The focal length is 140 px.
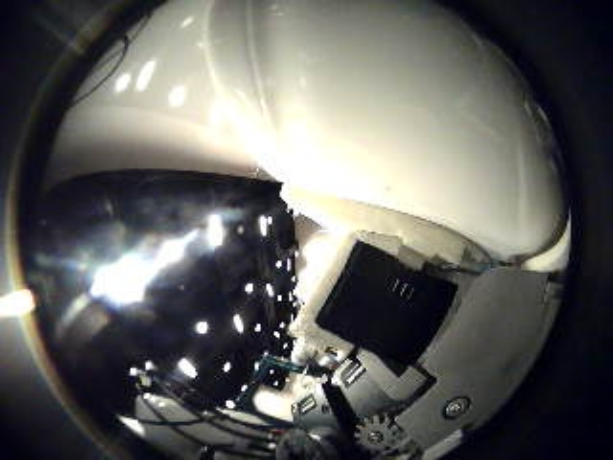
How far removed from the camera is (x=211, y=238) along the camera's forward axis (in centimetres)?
268.3

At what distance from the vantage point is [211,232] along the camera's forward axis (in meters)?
2.687
